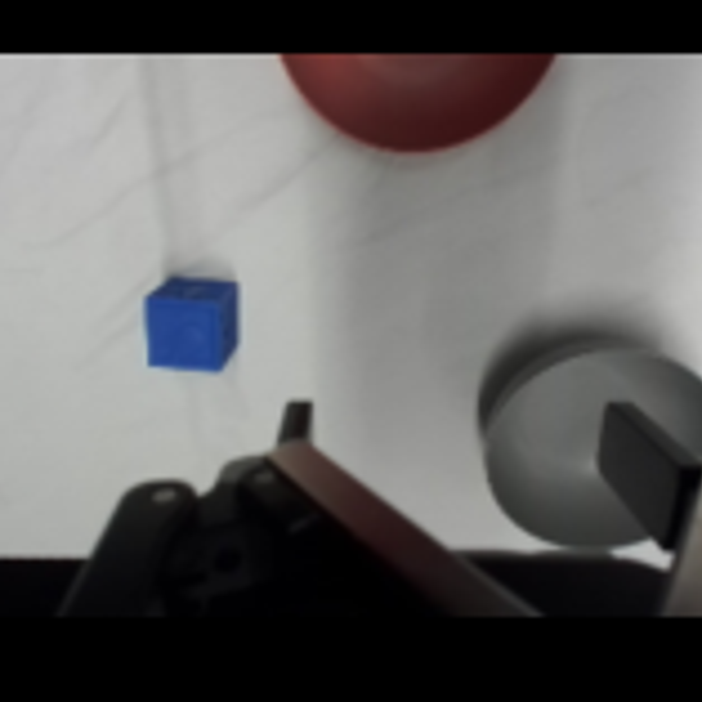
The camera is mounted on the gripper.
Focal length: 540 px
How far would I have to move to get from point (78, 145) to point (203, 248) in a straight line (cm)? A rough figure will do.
They're about 12 cm apart.
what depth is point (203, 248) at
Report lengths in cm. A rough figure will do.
Looks like 42 cm.
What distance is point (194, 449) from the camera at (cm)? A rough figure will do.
The depth is 50 cm.
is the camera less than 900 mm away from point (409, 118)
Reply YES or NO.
YES.
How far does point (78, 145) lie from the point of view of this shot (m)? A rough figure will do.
Somewhere near 0.40 m.
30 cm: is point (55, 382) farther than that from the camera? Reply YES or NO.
YES.
